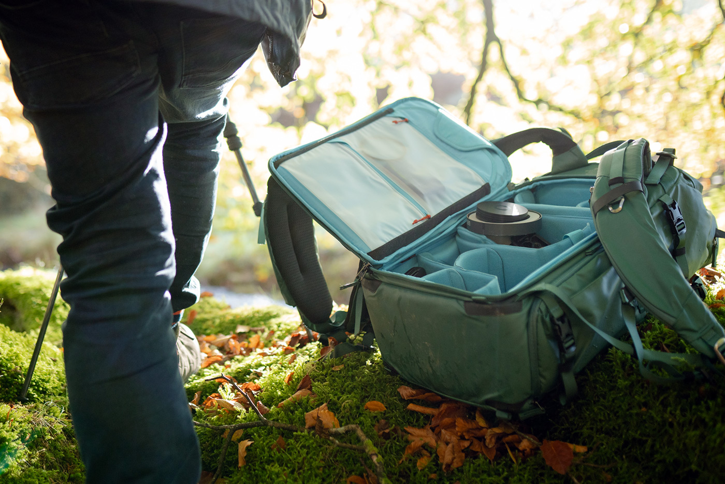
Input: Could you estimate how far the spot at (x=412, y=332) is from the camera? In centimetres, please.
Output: 76.2 cm.
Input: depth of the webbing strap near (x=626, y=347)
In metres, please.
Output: 0.685 m.
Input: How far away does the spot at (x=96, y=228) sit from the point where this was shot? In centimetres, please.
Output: 51.5 cm.
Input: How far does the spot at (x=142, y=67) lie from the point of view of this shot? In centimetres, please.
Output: 53.4 cm.
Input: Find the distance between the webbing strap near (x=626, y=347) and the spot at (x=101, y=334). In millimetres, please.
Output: 638 mm.
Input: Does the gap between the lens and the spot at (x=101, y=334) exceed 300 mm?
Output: Yes.
